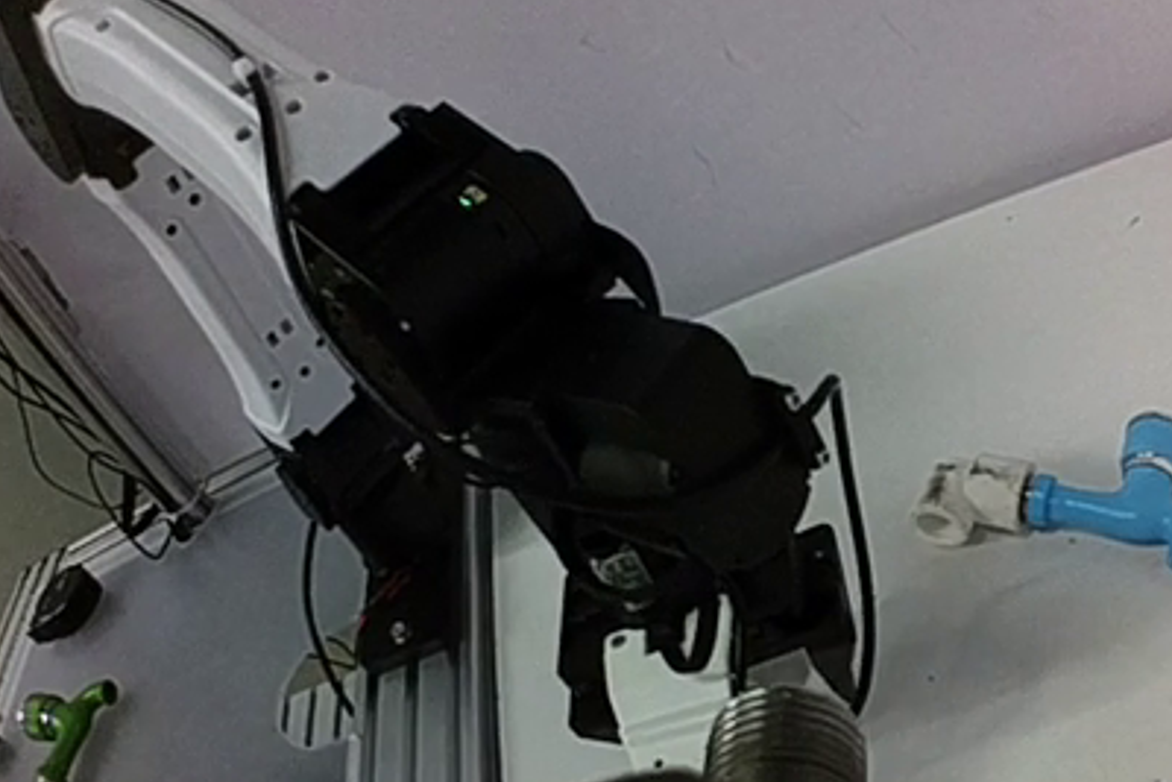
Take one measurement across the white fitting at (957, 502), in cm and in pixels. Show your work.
Actual size ≈ 5.8 cm
Edge pixels: (914, 510), (1024, 490)
Apparent size = √((1024 − 914)² + (510 − 490)²) = 112 px
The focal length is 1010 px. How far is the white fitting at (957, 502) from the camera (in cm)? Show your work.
Depth = focal length × actual size ÷ apparent size = 1010 × 5.8 ÷ 112 = 52.3 cm
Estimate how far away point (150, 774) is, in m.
0.610
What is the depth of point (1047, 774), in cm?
42.6
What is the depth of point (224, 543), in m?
0.776
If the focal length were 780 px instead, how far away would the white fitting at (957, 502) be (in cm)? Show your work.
Depth = focal length × actual size ÷ apparent size = 780 × 5.8 ÷ 112 = 40.4 cm
